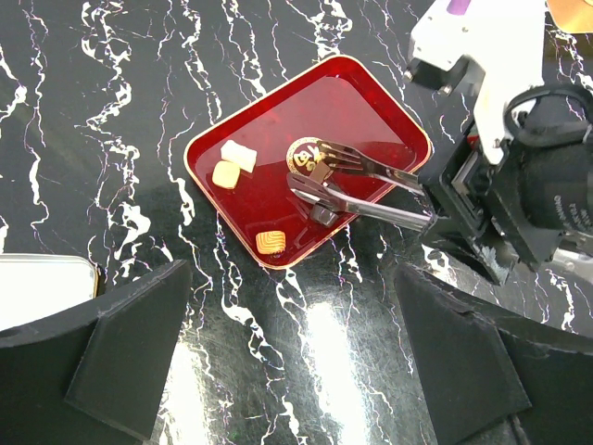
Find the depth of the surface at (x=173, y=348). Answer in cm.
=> About 13.2 cm
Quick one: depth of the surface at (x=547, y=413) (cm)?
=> About 6.5 cm
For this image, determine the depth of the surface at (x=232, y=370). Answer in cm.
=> About 33.6 cm
